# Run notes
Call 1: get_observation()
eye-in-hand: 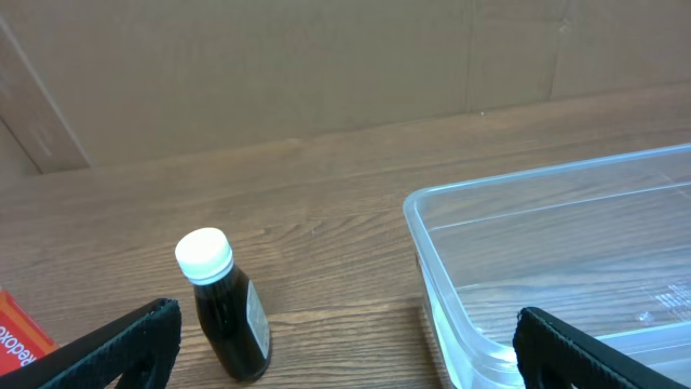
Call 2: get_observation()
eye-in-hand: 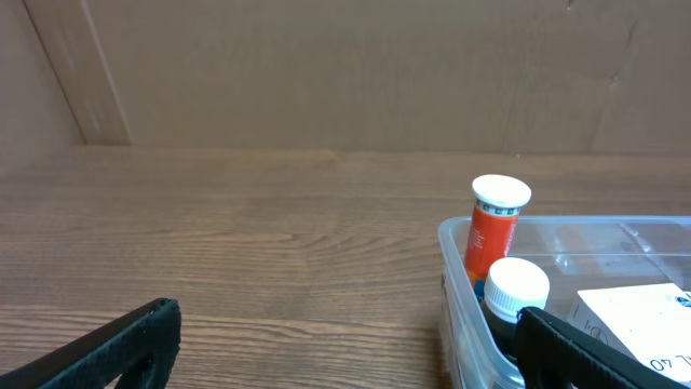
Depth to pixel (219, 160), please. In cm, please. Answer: 58.9
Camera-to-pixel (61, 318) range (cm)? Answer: 30.3
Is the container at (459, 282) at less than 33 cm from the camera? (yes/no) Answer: Yes.
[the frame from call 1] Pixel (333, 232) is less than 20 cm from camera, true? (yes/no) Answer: No.
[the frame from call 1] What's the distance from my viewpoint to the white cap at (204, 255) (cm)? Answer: 19.9
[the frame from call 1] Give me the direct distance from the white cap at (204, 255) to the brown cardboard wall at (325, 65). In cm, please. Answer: 42.6
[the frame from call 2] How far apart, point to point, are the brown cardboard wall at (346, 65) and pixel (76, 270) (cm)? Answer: 44.1
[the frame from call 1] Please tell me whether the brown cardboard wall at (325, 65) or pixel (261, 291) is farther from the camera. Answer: brown cardboard wall at (325, 65)
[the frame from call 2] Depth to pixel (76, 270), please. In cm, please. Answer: 35.5
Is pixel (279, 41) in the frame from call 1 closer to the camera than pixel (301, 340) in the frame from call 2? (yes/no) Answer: No.
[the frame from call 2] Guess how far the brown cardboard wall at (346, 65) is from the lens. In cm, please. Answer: 55.2
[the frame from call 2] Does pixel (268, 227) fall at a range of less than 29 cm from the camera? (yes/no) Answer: No.
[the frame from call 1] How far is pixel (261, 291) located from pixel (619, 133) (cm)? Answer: 51.1
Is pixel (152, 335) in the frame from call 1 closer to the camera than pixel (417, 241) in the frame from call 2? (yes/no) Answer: Yes.
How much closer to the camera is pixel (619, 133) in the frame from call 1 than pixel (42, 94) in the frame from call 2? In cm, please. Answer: 10.3
